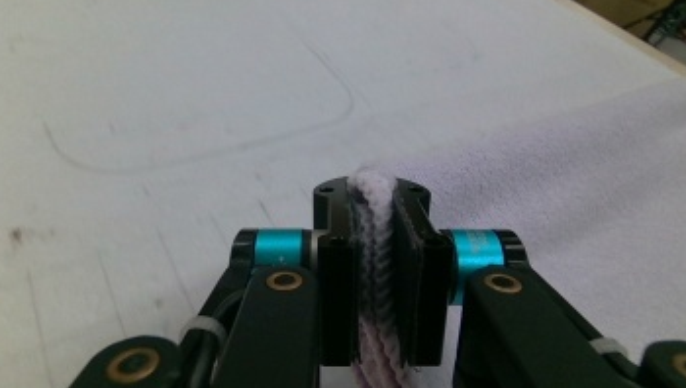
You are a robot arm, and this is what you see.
closer: point (x=371, y=373) or point (x=543, y=310) ... point (x=543, y=310)
point (x=296, y=36)/point (x=504, y=316) closer to camera ... point (x=504, y=316)
proximity winner point (x=87, y=130) vs point (x=369, y=51) ... point (x=87, y=130)
point (x=326, y=44) depth from viewpoint (inches) ... 10.4
estimated 3D distance, point (x=326, y=44) to point (x=504, y=316) (inches) ... 9.1
